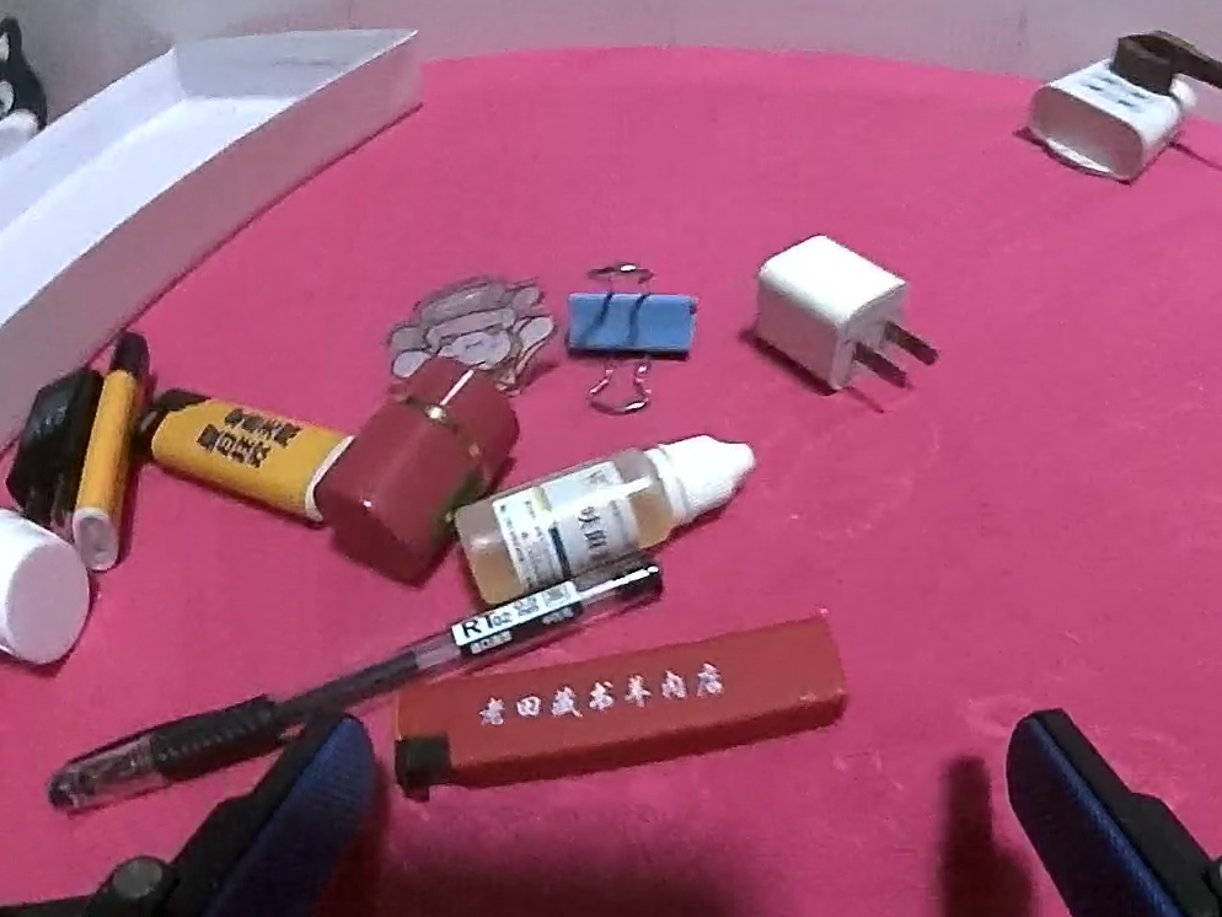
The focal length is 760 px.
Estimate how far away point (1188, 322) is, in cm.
20.8
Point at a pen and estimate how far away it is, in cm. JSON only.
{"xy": [208, 740], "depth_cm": 12.3}
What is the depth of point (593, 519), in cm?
14.4
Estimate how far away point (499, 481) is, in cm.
17.2
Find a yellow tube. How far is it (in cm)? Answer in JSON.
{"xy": [263, 457], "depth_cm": 16.4}
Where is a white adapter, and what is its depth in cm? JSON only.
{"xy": [830, 307], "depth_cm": 17.3}
